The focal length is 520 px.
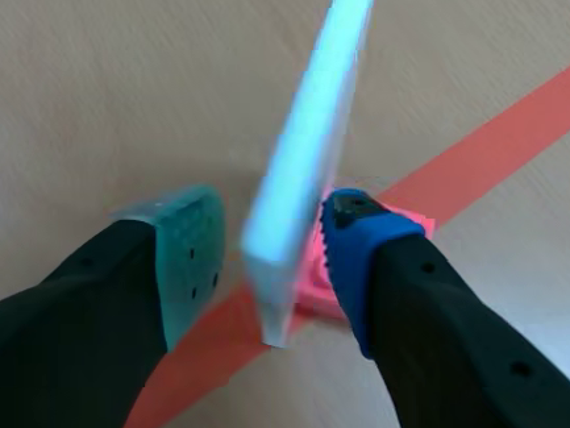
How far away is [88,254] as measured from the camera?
0.09 m

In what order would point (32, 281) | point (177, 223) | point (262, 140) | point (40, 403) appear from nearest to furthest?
point (40, 403)
point (177, 223)
point (32, 281)
point (262, 140)

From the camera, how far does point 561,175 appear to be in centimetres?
18.2

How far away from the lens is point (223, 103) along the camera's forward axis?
0.18 m

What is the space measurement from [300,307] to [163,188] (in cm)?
5.9

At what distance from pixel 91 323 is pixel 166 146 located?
100mm

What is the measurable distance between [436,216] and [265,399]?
81mm

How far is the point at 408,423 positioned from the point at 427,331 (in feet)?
0.07

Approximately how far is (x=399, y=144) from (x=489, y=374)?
0.13 meters

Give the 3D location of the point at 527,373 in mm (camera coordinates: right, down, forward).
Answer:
(31, 20, 63)

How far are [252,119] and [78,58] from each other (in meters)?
0.07

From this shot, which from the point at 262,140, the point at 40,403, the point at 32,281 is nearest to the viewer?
the point at 40,403

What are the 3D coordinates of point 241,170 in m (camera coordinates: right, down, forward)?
(-0.014, -0.015, 0.176)

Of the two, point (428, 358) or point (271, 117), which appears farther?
point (271, 117)

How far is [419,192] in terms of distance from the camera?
6.95 inches

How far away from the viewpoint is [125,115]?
0.18 meters

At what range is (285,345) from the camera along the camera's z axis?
15.6 cm

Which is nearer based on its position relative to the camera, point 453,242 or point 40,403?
point 40,403

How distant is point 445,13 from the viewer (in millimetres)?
204

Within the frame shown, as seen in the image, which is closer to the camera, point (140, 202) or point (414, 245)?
point (414, 245)

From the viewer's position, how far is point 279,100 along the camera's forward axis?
7.32 inches

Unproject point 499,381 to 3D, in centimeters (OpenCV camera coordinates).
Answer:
(2.6, 2.0, 6.1)

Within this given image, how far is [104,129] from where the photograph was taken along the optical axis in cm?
17.8
